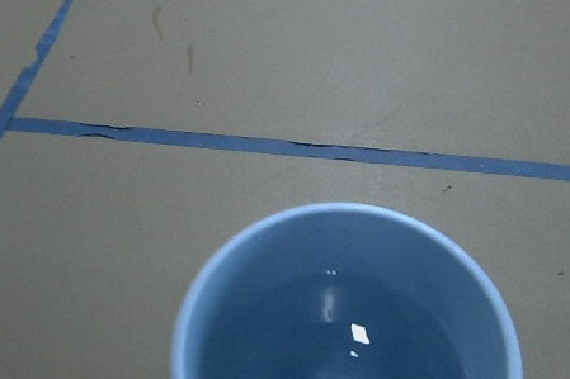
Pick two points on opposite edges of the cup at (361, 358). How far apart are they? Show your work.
Physical size ≈ 7.7 cm
Edge pixels: (172, 358), (519, 358)
Size in pixels = 519 − 172 = 347 px
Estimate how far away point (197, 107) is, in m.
0.327
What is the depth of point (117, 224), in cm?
28.0
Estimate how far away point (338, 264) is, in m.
0.169
